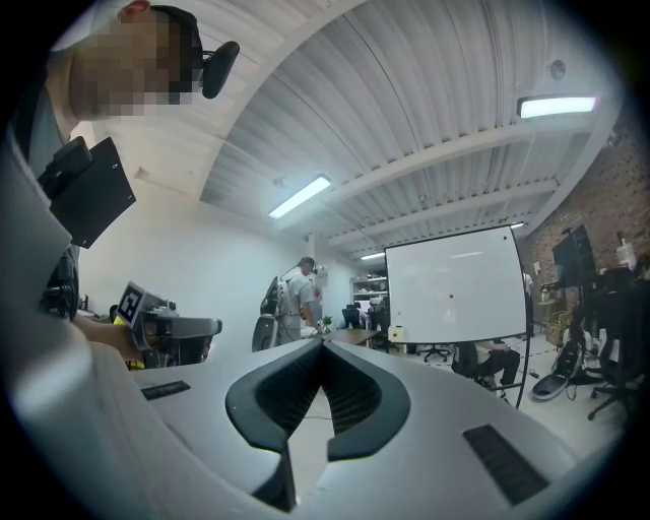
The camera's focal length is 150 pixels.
the spot at pixel (234, 190) distance to camera (meters) = 2.90
the spot at pixel (338, 318) minus the spot at pixel (397, 353) depth (meters) = 1.77
the spot at pixel (437, 214) depth from viewpoint (meters) = 3.29
camera proximity the spot at pixel (351, 249) vs the spot at pixel (219, 353) = spot at pixel (219, 353)
the spot at pixel (381, 119) z distance from camera (meters) = 1.53
